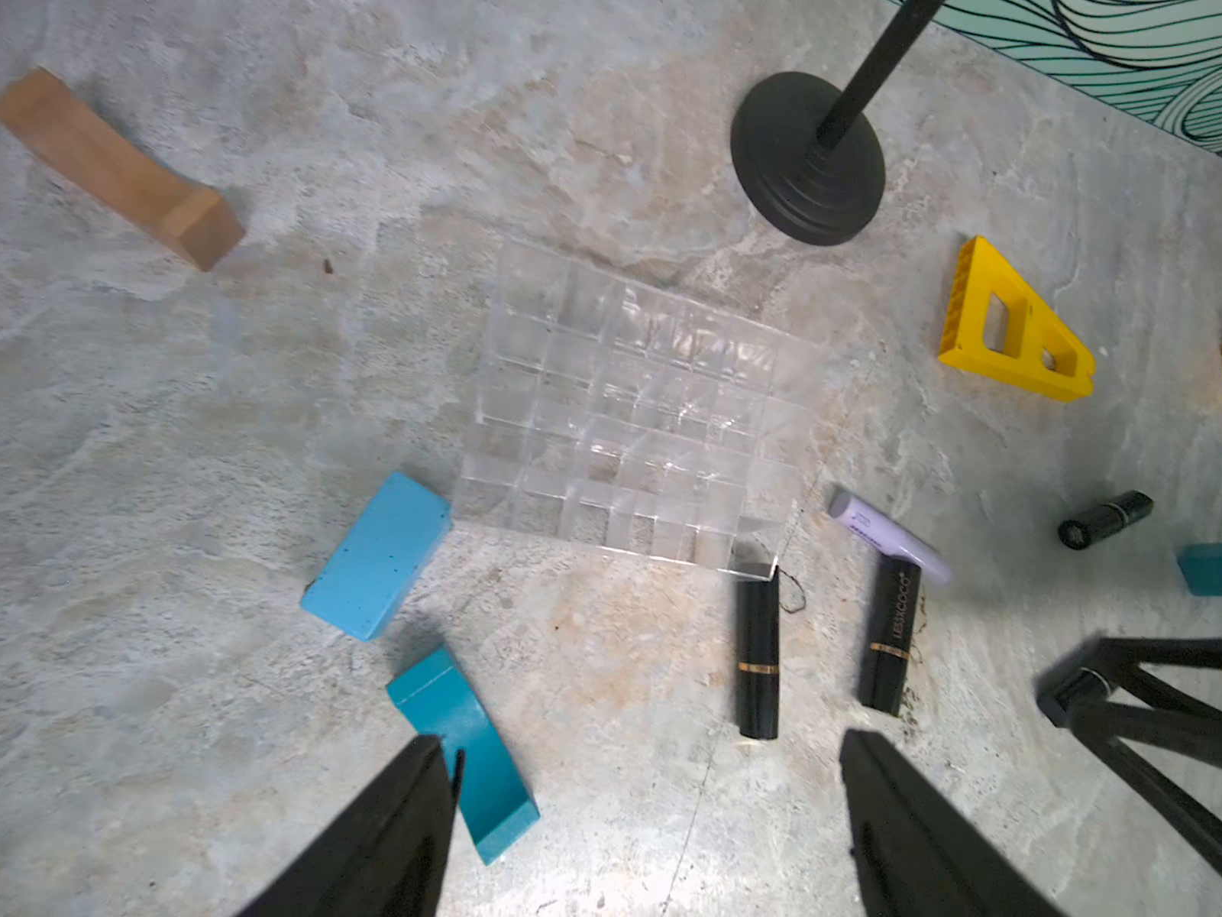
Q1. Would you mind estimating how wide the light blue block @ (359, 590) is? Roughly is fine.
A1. Measured across, the light blue block @ (359, 590) comes to 3 centimeters.

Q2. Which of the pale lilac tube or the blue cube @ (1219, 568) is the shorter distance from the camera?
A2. Of the pale lilac tube and the blue cube @ (1219, 568), nearest the camera position is the pale lilac tube.

